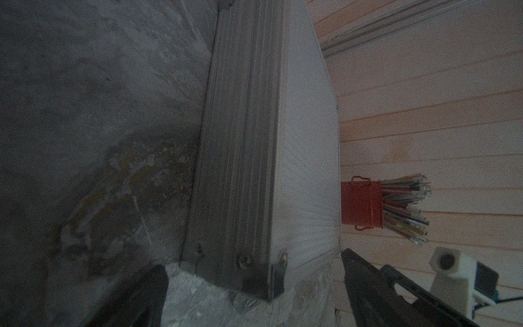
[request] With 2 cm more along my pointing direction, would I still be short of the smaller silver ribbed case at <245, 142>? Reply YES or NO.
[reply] YES
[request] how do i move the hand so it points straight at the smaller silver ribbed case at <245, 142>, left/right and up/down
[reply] Jog 0.6 cm to the left and 5.3 cm up.
